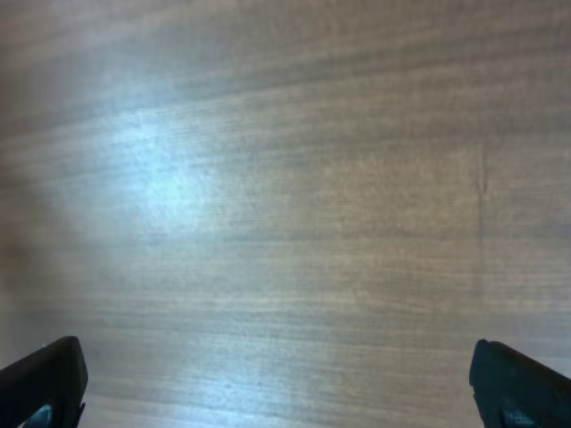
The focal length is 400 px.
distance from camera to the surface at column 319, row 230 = 26.6 cm
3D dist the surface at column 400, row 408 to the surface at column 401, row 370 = 2.8 cm
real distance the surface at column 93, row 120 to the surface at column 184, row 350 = 19.1 cm
